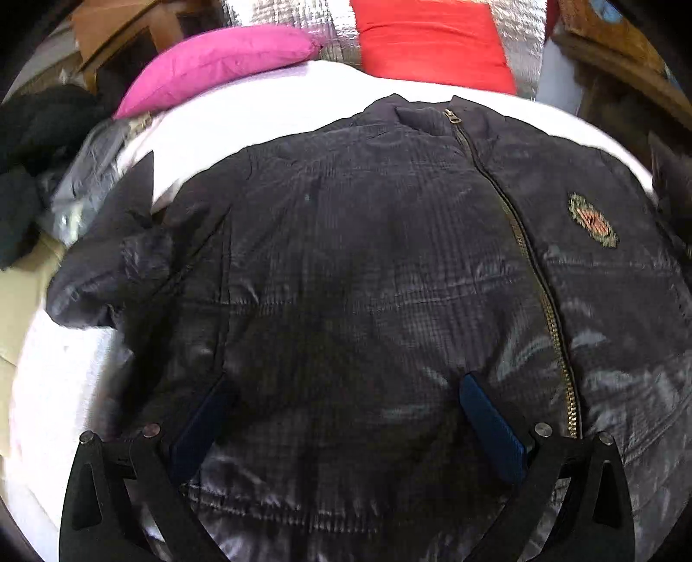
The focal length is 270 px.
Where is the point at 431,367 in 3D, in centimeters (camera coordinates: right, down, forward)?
(3.8, 3.1, 10.9)

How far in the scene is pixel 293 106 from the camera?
32.8 cm

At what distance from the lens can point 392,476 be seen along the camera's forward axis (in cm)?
8.3

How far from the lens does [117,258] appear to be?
118 mm

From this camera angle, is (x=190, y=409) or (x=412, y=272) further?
(x=412, y=272)

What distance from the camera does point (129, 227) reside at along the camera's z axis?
134mm

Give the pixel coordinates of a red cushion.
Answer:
(432, 43)

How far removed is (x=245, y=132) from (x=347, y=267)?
0.35 metres

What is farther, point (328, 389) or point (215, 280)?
point (215, 280)

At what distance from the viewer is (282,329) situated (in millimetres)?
124

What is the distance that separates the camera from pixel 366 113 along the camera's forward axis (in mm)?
245

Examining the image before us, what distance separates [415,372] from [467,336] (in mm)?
30

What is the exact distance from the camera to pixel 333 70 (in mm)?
345

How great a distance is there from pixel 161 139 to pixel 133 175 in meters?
0.30

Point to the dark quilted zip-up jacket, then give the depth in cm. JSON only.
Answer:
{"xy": [389, 268], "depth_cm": 13.3}

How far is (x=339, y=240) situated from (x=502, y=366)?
0.11 m

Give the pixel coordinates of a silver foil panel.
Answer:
[302, 17]

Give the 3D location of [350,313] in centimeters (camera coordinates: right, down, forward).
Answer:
(0.2, 0.8, 12.6)

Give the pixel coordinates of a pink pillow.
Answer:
[220,60]

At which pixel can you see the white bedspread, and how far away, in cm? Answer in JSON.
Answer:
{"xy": [259, 116], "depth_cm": 33.1}

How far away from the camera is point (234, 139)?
34.0cm

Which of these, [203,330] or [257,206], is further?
[257,206]
